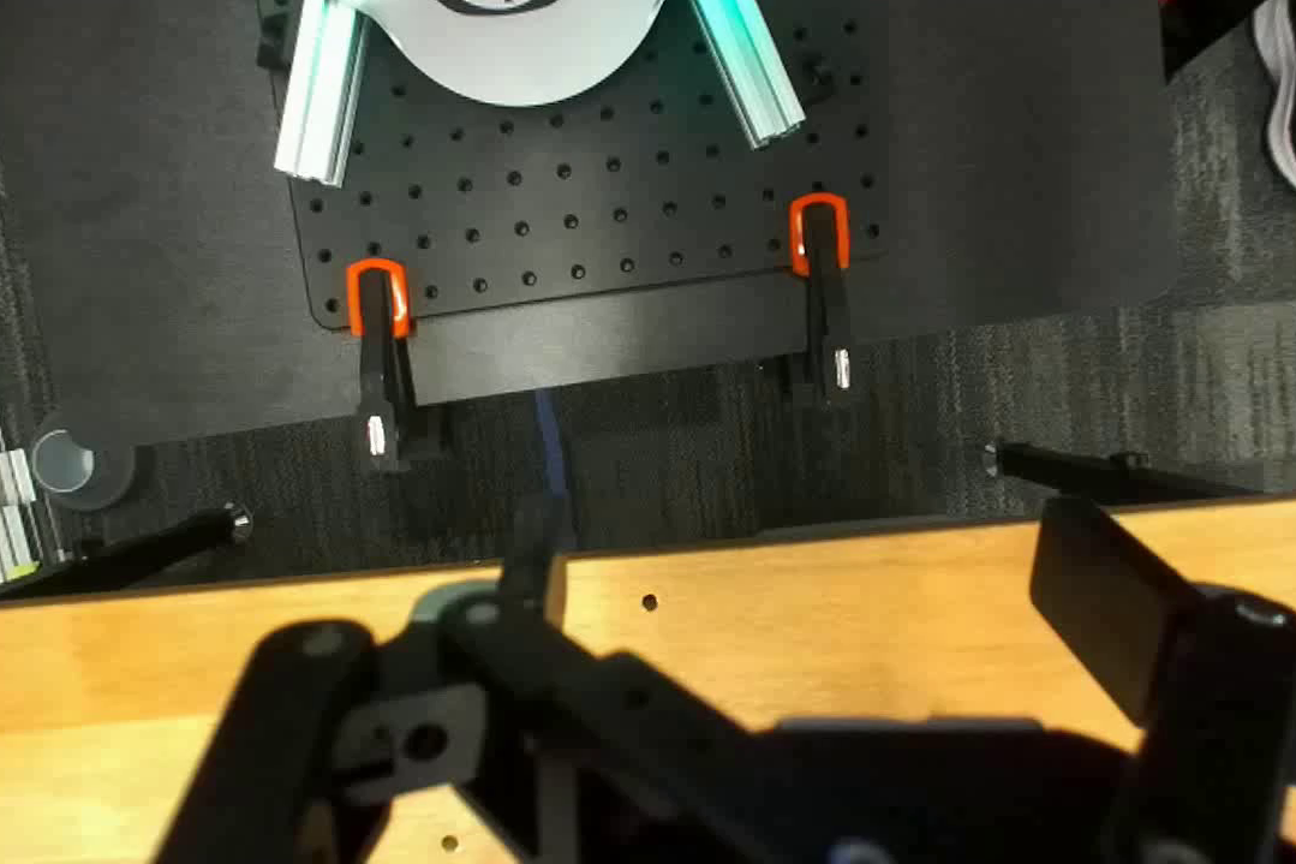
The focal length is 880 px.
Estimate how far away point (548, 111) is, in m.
0.441
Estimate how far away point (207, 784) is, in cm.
8.5
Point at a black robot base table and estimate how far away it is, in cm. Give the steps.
Location: (591, 349)
Edges: (21, 222), (1170, 222)
Span in the image = 1170 - 21 = 1149 px
Physical span ≈ 59.0 cm
Depth = focal length · physical span / span in the image = 880 · 59.0 / 1149 = 45.2 cm
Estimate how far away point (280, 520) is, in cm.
124.9
